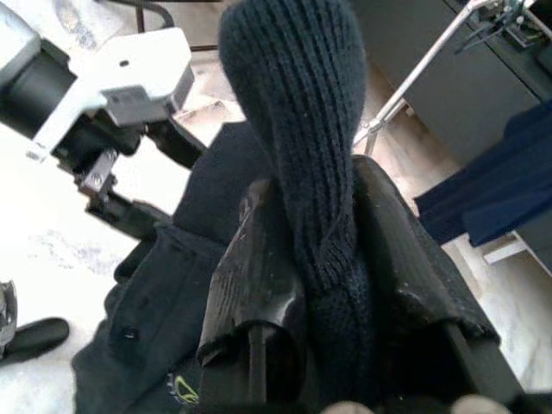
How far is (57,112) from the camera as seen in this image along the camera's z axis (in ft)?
0.61

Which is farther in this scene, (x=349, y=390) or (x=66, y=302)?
(x=66, y=302)

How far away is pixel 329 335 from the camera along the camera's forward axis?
61 mm

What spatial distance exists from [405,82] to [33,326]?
37.84 inches

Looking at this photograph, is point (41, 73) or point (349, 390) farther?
point (41, 73)

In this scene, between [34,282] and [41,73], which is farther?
[34,282]

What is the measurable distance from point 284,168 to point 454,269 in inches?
1.40

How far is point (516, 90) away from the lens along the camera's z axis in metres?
0.94

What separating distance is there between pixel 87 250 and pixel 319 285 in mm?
888

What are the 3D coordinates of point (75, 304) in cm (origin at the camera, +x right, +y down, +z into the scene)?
(-44.1, 22.4, 76.0)

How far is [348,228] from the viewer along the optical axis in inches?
2.44

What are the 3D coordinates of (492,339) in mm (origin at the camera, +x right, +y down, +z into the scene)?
(38, 24, 61)

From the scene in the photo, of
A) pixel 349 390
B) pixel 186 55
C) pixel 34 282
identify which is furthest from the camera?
pixel 34 282

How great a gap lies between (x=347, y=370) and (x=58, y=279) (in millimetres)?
874

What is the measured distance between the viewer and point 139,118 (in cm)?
19.2

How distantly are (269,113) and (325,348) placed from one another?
1.68 inches

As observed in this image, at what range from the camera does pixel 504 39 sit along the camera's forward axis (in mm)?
996

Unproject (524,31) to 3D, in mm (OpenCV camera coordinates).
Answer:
(751, -515, 1057)

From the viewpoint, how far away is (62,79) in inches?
7.44

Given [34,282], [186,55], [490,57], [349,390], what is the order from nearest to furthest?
[349,390] → [186,55] → [34,282] → [490,57]

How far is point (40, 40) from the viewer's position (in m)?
0.19

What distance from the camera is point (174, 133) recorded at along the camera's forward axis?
0.754 ft
